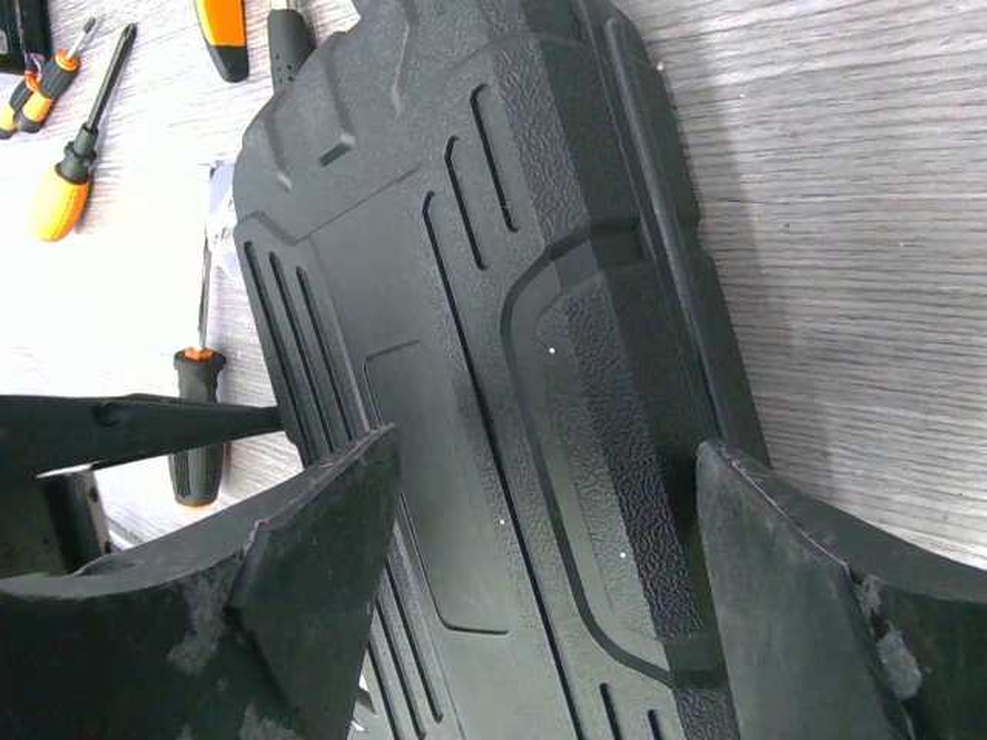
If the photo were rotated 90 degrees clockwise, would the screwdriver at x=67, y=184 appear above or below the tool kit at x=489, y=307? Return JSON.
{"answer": "above"}

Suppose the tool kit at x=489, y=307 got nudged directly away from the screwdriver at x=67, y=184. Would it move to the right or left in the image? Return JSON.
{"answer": "right"}

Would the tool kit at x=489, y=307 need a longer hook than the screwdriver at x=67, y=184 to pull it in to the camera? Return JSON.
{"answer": "no"}

